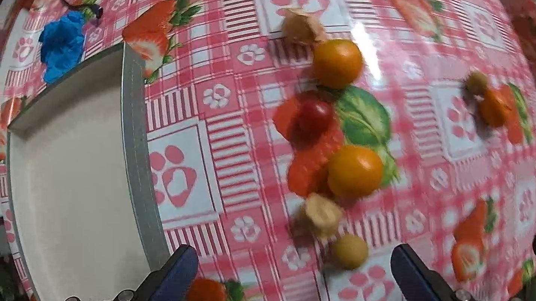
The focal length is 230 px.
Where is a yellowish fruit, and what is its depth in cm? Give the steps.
Pixel: (350, 250)
Edge pixels: (336, 264), (362, 238)
Size in the image = sqrt((362 - 336)**2 + (264 - 238)**2) = 37 px
True size ~ 2.3 cm
Distance = focal length * true size / size in the image = 230 * 2.3 / 37 = 14.3 cm
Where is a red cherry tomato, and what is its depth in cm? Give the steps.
Pixel: (314, 115)
Edge pixels: (309, 135), (320, 99)
Size in the image = sqrt((320 - 309)**2 + (135 - 99)**2) = 38 px
True size ~ 2.3 cm
Distance = focal length * true size / size in the image = 230 * 2.3 / 38 = 13.9 cm
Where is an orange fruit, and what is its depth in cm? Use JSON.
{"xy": [337, 63], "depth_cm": 12.4}
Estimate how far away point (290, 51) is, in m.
0.15
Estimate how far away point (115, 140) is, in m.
0.14
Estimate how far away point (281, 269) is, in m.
0.15
